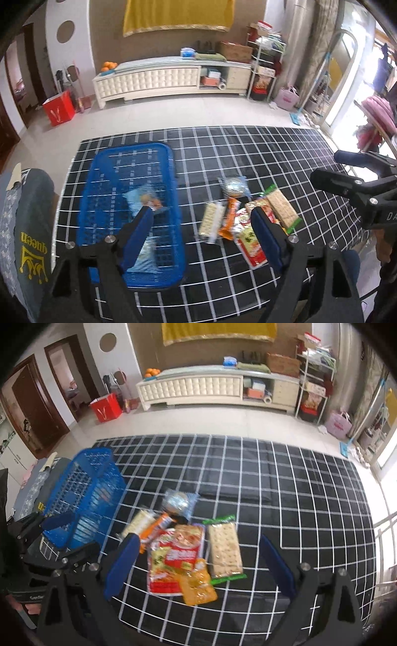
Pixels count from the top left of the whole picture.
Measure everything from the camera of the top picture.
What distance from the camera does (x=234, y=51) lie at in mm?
1271

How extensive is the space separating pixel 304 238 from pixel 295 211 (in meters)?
0.08

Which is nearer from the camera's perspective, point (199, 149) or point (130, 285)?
point (130, 285)

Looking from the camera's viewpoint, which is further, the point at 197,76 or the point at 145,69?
the point at 197,76

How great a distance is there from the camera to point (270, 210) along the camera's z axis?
1.113 ft

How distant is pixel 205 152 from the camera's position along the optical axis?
1.549 feet

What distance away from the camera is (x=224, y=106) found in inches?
58.94

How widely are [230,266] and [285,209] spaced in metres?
0.21

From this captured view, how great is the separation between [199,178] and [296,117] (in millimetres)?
1772

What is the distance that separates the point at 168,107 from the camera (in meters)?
1.41

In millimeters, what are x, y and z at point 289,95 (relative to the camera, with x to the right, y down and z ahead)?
(1088, -879, 1485)

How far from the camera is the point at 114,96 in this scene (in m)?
1.33

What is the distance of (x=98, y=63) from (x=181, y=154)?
1.89 metres

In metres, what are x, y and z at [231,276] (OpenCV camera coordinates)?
(0.066, 0.234, 0.260)

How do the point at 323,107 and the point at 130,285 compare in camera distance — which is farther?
the point at 323,107

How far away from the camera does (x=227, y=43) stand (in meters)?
1.25

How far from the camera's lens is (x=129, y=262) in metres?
0.06
